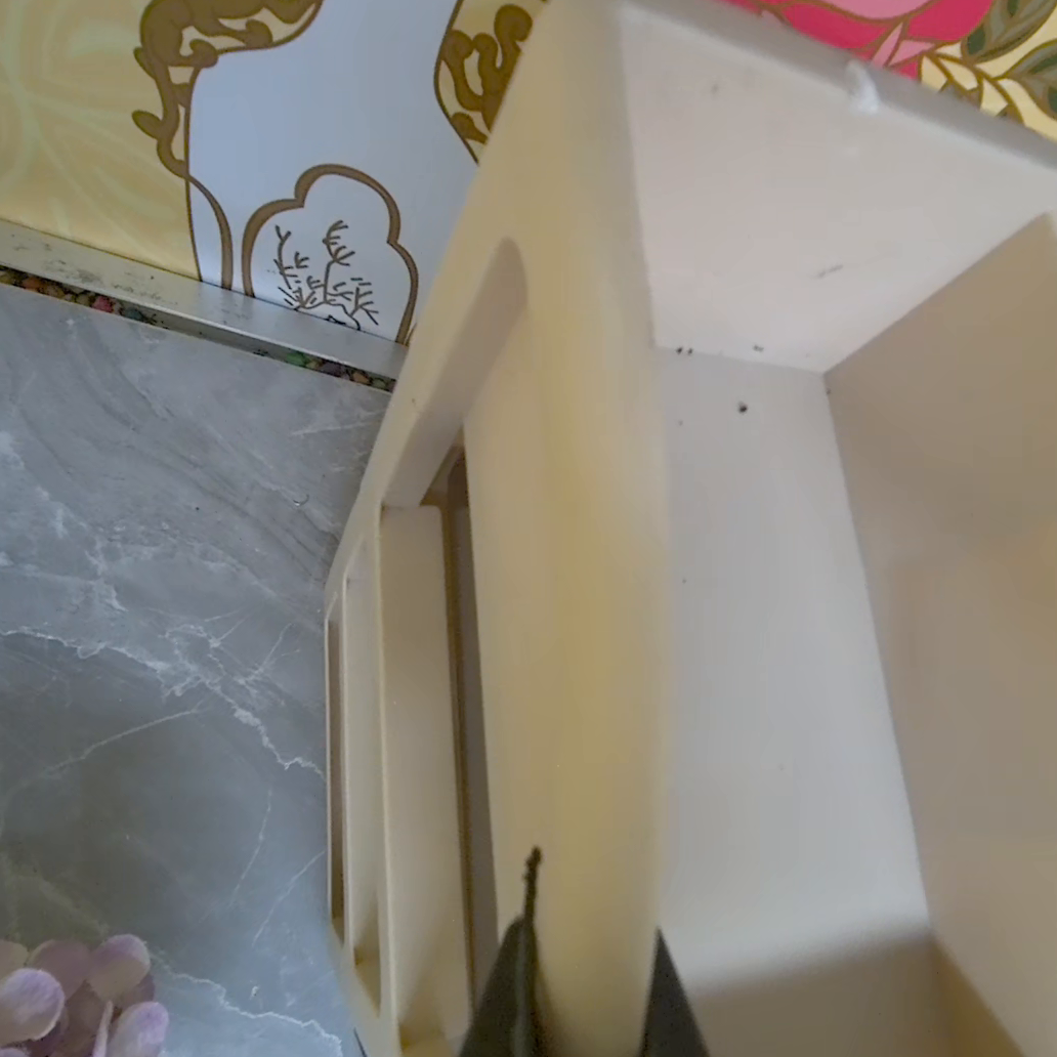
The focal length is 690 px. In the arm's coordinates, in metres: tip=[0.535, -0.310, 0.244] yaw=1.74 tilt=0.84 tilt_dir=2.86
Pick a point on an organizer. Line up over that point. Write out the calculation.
Organizer: pixel (887, 584)
Going straight down, the gripper lands at: (422, 880)
Gap right in the picture ≈ 0.117 m
Gap up in the picture ≈ 0.070 m
Picture right, in the arm's axes = (cos(yaw), sin(yaw)) = (cos(1.74), sin(1.74)) = (-0.168, 0.986)
Picture up, in the arm's axes = (-sin(yaw), cos(yaw)) = (-0.986, -0.168)
Move = gap right × picture right + gap up × picture up = 0.117 × (-0.168, 0.986) + 0.070 × (-0.986, -0.168) = (-0.089, 0.104) m
New position = tip + move = (0.535, -0.310) + (-0.089, 0.104) = (0.446, -0.206) m
Distance to move = √((-0.089)² + 0.104²) = 0.137 m
Lined up already (within 0.02 m)? 0.137 ≥ 0.02, so no
